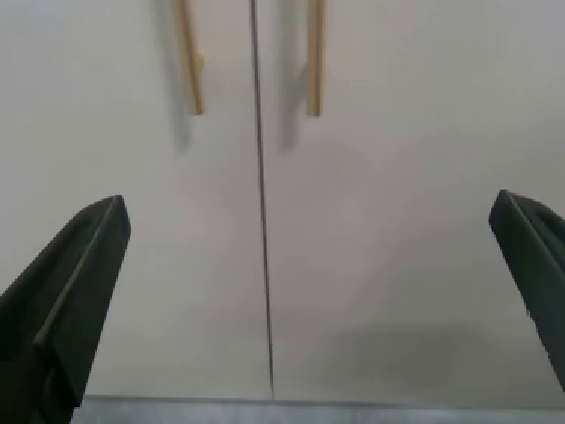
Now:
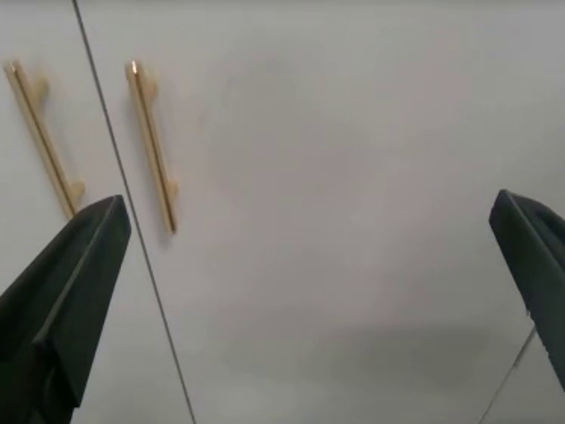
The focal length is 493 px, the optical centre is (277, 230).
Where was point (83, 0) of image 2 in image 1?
out of view
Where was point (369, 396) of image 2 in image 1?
[475, 352]
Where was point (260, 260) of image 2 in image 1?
[404, 161]
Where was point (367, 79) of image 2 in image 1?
out of view
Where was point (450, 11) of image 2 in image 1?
out of view
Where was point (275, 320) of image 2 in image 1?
[398, 249]
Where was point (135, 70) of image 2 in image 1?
out of view
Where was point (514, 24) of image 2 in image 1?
out of view
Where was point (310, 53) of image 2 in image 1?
out of view
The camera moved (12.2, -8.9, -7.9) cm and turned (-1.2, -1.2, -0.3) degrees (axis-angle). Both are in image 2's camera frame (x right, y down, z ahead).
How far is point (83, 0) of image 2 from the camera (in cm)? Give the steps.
Match in image 1: out of view, so can't triangulate
Depth by eye ≈ 29.1 cm
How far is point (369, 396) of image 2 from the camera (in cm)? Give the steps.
Match in image 1: (475, 352)
Lens distortion: small
With the camera's turn undone = (475, 352) rotated by (1.2, 1.2, 0.3) degrees = (485, 343)
Shift in x = 485 - 369 = 116 px
Pixels from centre = 485 - 277 = 208 px
Depth = (focal length * move right - pixels from centre * move ahead) / shift = (493 * 12.2 - 208 * (-7.9)) / 116 = (6014.6 - (-1643.2)) / 116 = 7657.8 / 116 = 66.0 cm
